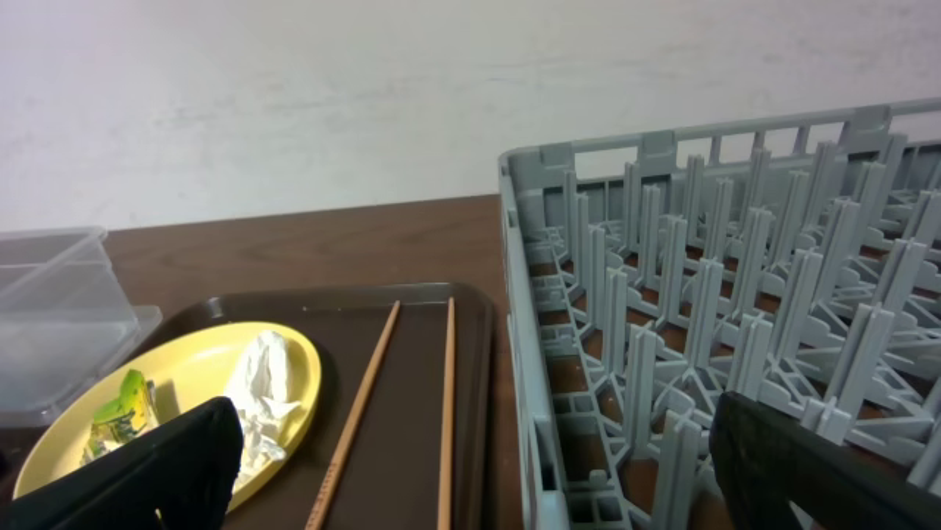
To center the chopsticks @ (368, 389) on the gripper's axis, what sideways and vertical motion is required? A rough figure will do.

7 centimetres to the left and 15 centimetres down

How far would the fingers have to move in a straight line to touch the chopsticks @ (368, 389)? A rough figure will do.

25 centimetres

